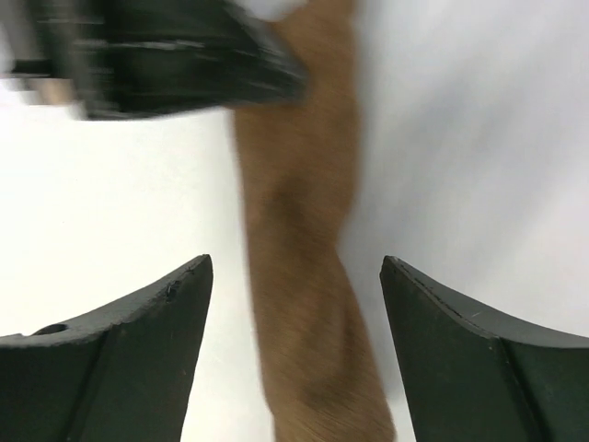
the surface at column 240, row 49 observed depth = 13.4 cm.
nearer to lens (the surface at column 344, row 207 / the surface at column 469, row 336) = The surface at column 469, row 336.
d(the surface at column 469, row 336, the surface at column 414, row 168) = 13.2 cm.
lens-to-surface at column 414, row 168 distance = 19.2 cm.
